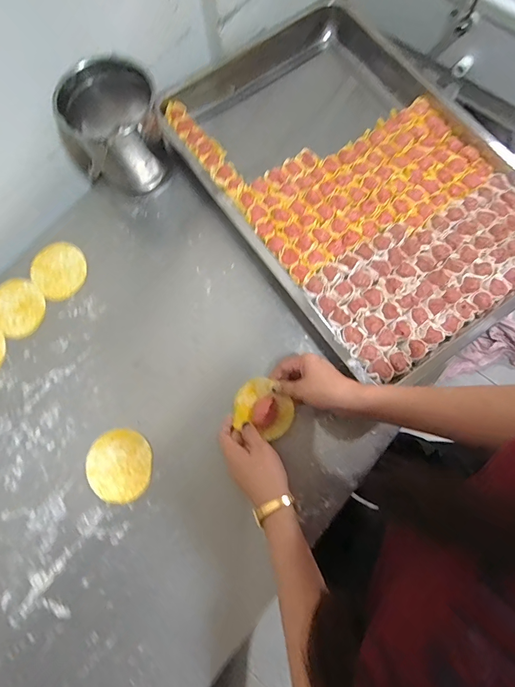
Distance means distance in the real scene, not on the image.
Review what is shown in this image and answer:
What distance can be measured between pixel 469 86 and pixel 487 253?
0.39 metres

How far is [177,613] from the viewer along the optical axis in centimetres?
46.4

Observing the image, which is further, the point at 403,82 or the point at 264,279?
the point at 403,82

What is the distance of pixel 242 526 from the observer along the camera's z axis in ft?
1.61

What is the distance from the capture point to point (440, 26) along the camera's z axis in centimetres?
65.5

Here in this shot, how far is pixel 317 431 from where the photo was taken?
0.51 metres

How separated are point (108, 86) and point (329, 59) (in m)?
0.38

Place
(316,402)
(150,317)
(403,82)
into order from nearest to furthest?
(316,402)
(150,317)
(403,82)

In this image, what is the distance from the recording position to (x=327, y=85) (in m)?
0.67

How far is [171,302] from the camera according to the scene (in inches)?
22.24

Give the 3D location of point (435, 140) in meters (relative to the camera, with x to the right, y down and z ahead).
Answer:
(0.273, -0.312, 0.583)

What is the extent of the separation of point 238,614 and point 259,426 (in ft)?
0.74

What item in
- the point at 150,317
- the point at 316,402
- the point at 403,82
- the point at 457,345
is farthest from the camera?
the point at 403,82

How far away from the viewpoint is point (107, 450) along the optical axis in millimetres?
506

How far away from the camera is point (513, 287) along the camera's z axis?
0.53 m

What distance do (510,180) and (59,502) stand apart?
0.77m

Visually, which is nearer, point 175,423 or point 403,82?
point 175,423

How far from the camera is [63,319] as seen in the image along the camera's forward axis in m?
0.56

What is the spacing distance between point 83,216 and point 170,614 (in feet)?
1.92

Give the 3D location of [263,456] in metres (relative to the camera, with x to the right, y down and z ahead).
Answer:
(0.007, 0.128, 0.433)

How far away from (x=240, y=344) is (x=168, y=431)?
0.16 metres

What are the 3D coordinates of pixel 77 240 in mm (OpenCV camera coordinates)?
(-282, -161, 596)
